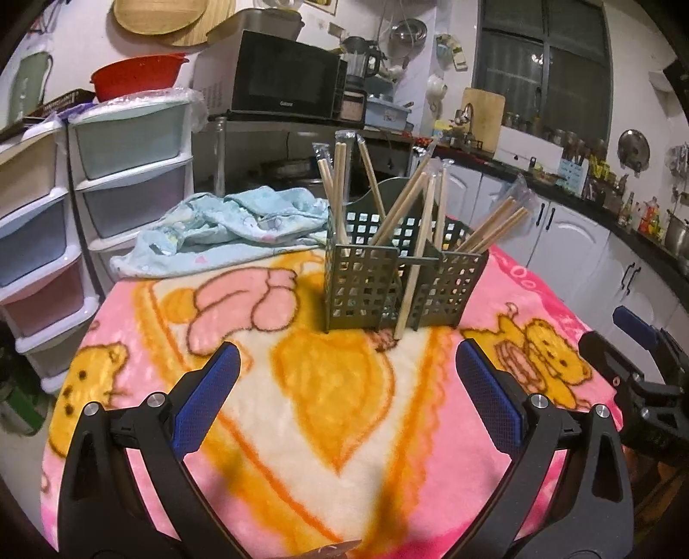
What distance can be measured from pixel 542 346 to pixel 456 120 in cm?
157.6

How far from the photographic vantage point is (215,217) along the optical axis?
0.41m

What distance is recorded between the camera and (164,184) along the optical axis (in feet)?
1.82

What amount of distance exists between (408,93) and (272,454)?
2.00m

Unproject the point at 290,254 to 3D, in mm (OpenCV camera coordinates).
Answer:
(-89, -32, 430)

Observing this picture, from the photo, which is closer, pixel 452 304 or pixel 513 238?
pixel 452 304

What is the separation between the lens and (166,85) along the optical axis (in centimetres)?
44.6

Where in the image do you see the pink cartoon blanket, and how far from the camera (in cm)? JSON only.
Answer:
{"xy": [336, 408], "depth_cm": 21.0}

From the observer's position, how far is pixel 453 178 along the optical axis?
1343 millimetres

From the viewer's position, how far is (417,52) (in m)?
1.31

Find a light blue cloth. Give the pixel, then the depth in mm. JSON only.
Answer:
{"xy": [232, 227], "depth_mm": 419}

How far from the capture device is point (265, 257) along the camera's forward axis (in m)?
0.41

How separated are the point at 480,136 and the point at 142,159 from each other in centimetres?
196.1

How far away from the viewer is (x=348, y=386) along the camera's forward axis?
0.23m

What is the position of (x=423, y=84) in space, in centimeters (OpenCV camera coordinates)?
(54.3, -129.8, 141.9)

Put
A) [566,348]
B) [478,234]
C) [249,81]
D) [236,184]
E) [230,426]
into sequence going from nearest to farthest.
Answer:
[230,426], [478,234], [566,348], [249,81], [236,184]

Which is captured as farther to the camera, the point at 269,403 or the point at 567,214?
the point at 567,214

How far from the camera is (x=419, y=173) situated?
239mm

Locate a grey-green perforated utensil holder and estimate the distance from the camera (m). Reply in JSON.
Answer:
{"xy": [400, 280], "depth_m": 0.278}

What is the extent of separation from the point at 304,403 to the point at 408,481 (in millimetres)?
112
